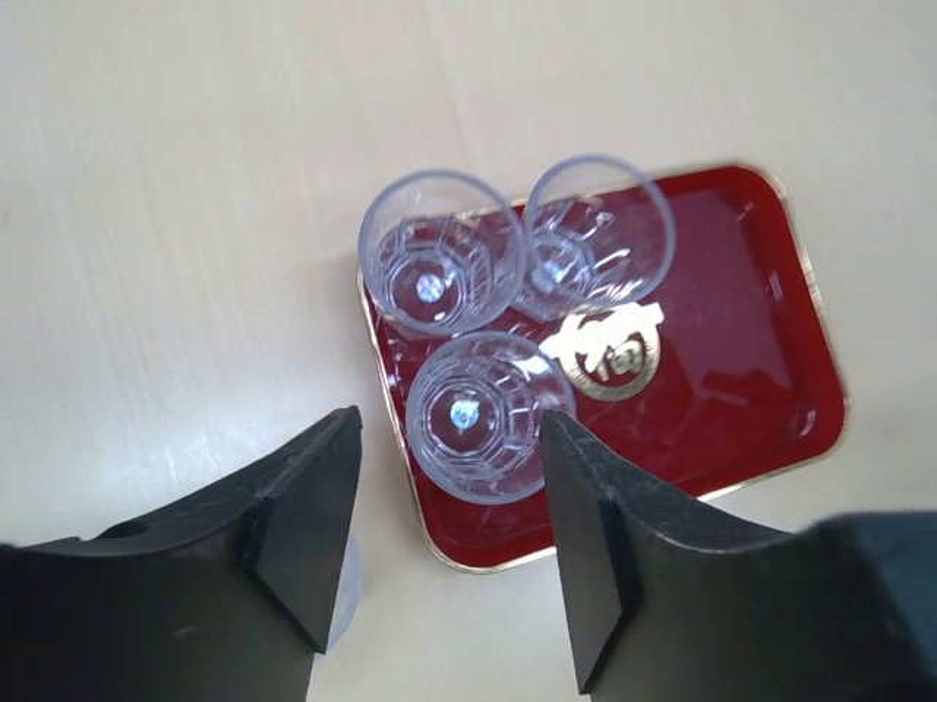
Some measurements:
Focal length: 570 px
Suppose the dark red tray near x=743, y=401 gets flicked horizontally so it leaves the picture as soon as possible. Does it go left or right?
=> right
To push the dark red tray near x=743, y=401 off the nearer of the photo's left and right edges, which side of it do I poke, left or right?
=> left
